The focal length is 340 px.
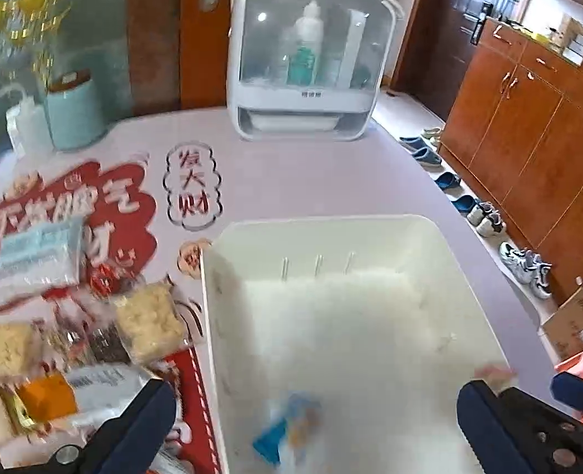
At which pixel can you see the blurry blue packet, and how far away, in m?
[287,431], 0.263 m

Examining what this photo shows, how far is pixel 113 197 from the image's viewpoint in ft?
1.500

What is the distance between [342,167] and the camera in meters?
0.559

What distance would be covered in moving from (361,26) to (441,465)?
0.586 metres

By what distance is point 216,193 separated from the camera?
1.567 feet

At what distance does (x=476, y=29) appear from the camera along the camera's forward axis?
204.3 cm

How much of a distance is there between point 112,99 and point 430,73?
2915 mm

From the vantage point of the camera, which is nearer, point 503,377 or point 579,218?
point 503,377

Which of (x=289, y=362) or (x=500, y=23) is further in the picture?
(x=500, y=23)

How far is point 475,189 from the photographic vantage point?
1.889 meters

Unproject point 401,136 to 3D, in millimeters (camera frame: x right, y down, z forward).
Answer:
(767, -735, 2280)

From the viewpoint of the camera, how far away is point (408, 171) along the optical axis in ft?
1.906

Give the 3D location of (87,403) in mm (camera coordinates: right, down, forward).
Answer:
(-157, 117, 201)

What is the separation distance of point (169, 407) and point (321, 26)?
1.858 ft

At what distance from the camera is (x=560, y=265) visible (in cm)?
133.5

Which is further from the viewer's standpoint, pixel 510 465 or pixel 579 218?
pixel 579 218

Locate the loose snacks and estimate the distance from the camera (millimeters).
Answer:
(65,348), 262 millimeters

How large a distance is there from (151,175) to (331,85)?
1.052 feet

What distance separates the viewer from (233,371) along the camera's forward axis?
29.1cm
